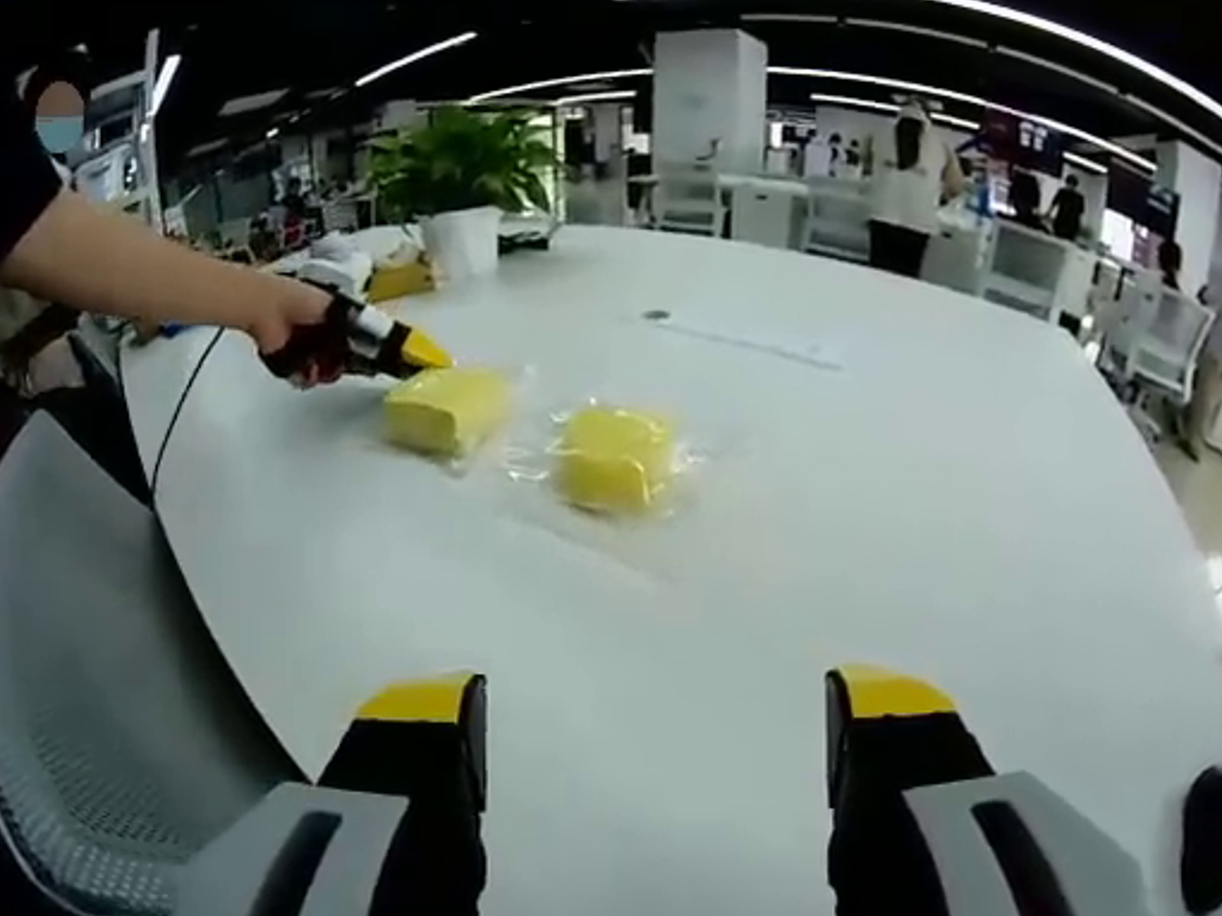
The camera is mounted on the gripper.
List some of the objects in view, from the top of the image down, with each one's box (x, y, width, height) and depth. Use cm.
1. green potted plant: [371, 105, 186, 177]; 70.9 cm
2. white office chair: [653, 165, 72, 72]; 329.0 cm
3. white office chair: [804, 177, 66, 86]; 281.2 cm
4. white office chair: [983, 222, 84, 98]; 187.5 cm
5. yellow sponge package: [385, 366, 127, 91]; 36.5 cm
6. yellow sponge package: [555, 407, 119, 107]; 31.9 cm

